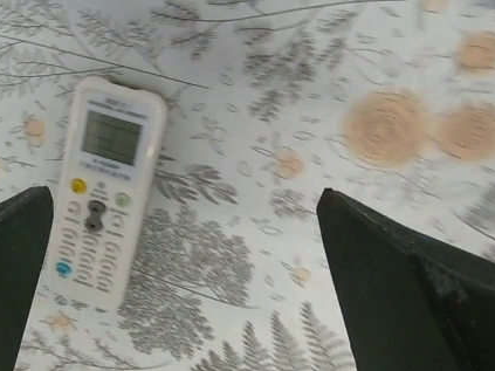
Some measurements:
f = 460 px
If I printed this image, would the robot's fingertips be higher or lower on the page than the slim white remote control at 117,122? Lower.
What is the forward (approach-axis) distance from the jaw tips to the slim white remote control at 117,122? 7.5 centimetres.
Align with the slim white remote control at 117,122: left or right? Left.
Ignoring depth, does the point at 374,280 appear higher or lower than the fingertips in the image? Lower.
